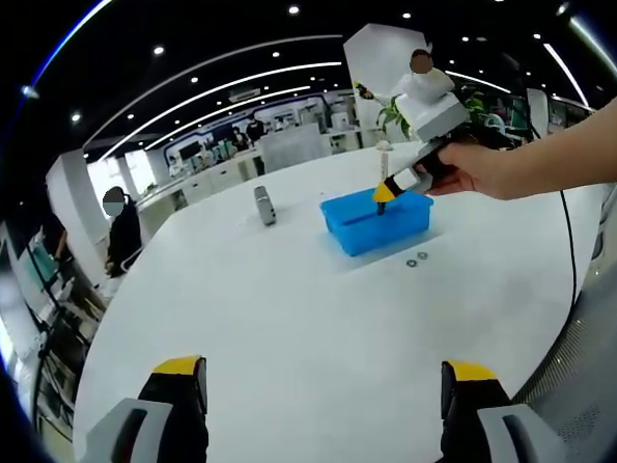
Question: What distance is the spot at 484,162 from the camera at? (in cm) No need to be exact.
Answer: 16 centimetres

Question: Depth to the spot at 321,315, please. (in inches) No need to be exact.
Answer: 10 inches

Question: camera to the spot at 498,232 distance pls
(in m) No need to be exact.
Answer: 0.28 metres

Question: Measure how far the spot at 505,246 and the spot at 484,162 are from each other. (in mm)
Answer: 187 millimetres

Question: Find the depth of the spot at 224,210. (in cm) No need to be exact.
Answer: 72 centimetres

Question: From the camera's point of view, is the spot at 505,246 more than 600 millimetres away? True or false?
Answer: false

